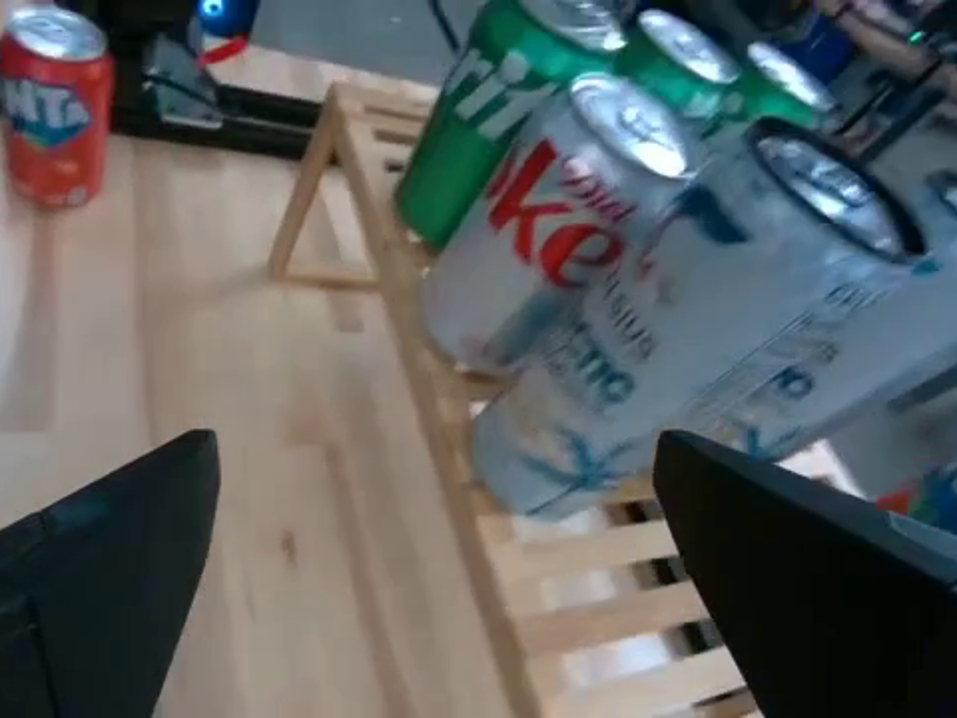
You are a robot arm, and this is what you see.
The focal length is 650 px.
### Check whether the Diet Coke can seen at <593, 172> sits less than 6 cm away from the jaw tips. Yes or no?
No.

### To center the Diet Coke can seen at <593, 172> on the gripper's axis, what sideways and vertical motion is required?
5.5 cm right and 3.6 cm up.

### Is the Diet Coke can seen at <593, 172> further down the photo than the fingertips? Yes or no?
No.

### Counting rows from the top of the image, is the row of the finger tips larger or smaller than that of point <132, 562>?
Smaller.

